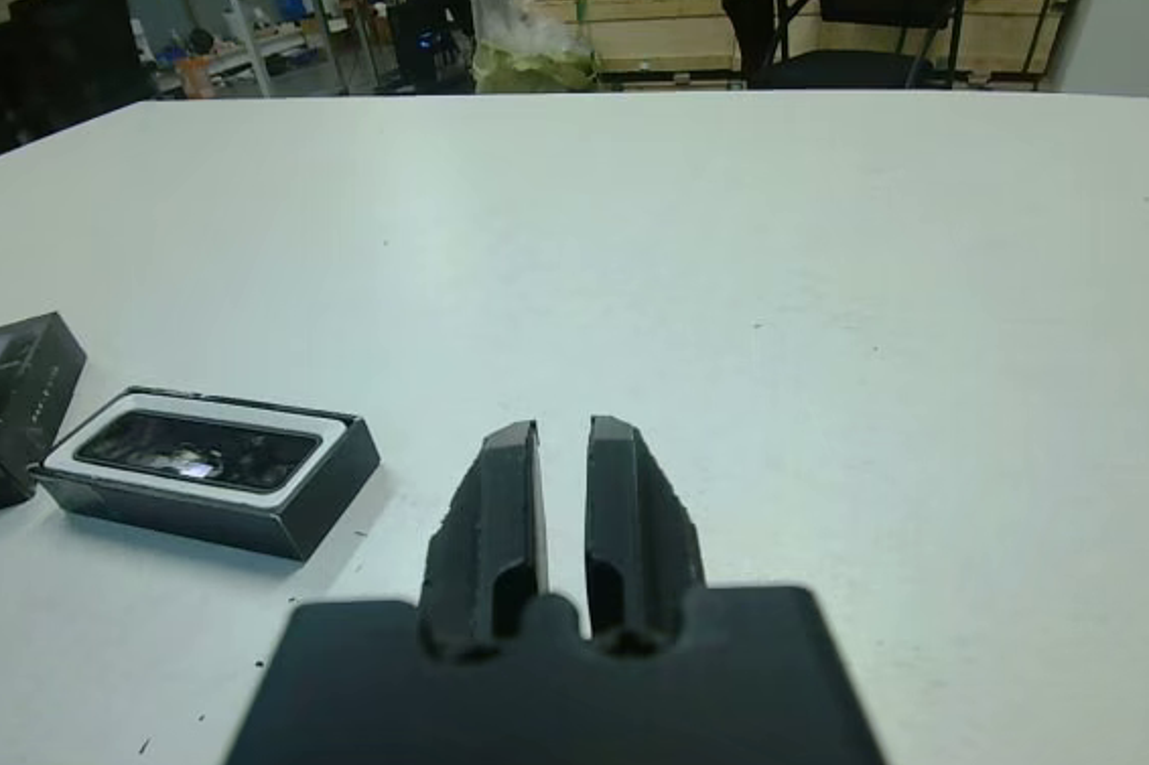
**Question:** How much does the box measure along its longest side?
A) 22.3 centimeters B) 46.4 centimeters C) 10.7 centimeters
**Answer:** C

